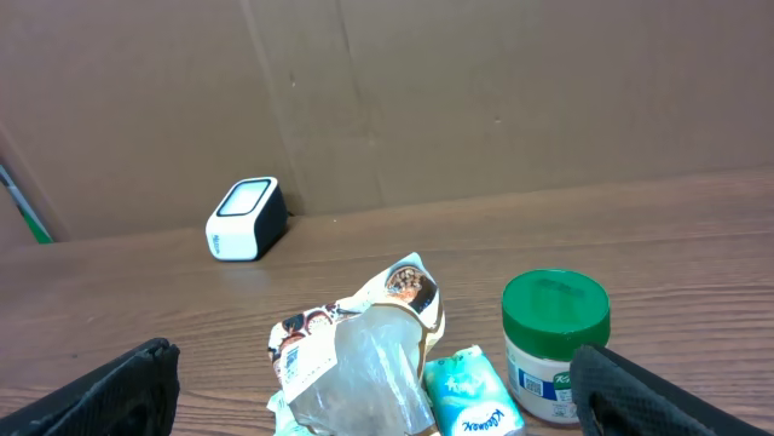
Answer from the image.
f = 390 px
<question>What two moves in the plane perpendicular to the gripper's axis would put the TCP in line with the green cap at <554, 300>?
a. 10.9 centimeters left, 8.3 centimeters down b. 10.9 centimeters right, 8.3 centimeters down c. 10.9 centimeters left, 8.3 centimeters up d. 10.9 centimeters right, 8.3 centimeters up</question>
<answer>b</answer>
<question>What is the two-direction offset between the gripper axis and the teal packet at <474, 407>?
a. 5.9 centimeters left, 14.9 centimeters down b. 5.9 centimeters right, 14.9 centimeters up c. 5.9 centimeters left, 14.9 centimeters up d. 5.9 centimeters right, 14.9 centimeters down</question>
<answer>d</answer>
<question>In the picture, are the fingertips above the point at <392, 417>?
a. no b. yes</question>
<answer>b</answer>
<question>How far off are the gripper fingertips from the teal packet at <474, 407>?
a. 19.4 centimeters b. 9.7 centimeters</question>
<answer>a</answer>
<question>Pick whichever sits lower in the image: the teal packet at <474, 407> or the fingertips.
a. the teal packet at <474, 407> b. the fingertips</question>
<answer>a</answer>
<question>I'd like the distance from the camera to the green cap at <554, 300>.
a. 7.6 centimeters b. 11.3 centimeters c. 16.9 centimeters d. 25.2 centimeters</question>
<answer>d</answer>
